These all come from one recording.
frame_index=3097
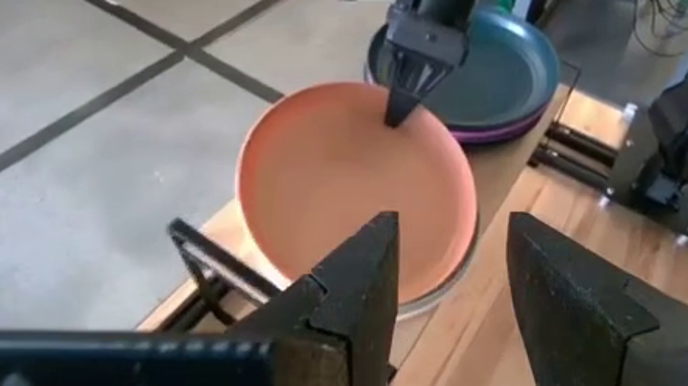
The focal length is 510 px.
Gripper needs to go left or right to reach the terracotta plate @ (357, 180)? left
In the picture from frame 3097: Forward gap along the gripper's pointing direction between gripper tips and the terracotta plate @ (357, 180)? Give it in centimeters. 30.1
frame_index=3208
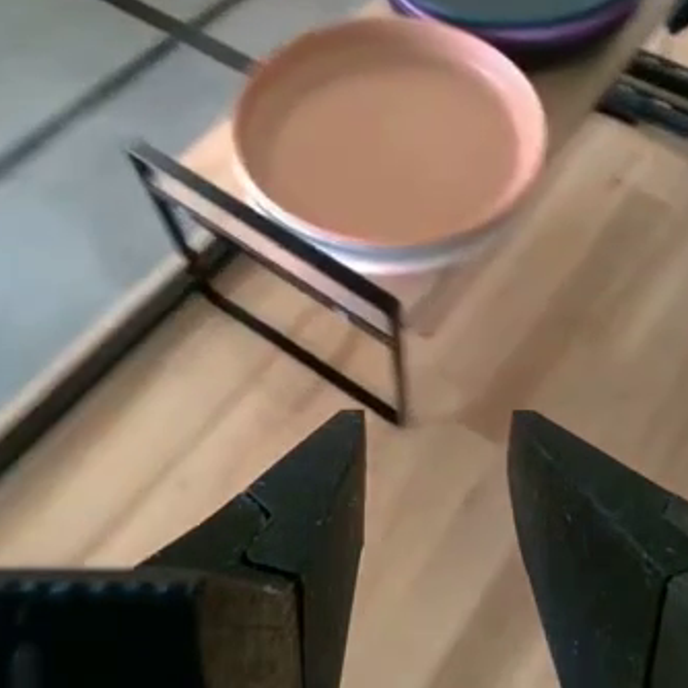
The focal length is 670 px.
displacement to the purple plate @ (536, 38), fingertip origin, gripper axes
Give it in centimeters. 8.8 to the right, 8.4 up, 37.9 forward
